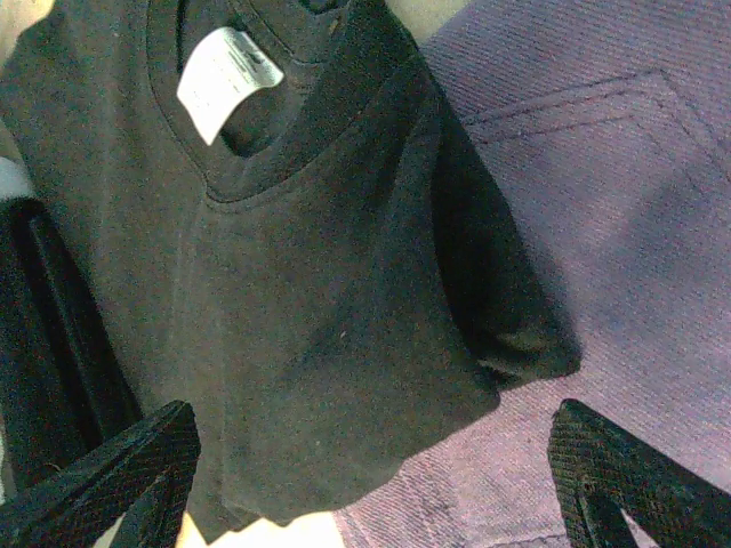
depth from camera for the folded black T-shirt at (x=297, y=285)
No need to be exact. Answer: 14 cm or so.
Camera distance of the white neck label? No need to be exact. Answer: 18 cm, roughly.
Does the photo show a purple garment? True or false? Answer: True
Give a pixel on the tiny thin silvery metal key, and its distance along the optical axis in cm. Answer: I can't spot any tiny thin silvery metal key.
